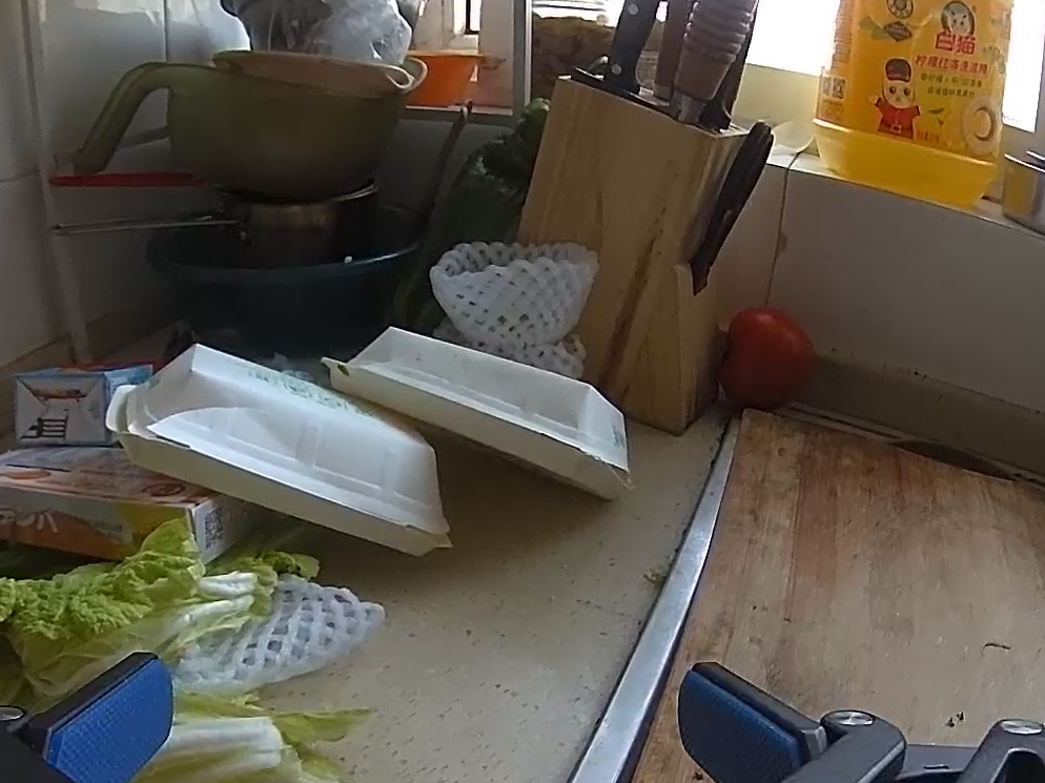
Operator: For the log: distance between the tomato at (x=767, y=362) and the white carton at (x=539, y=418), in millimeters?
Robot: Roughly 212 millimeters
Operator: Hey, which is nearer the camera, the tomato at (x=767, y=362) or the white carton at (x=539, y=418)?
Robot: The white carton
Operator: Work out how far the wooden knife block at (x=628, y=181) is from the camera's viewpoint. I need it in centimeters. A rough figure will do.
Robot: Roughly 42 centimeters
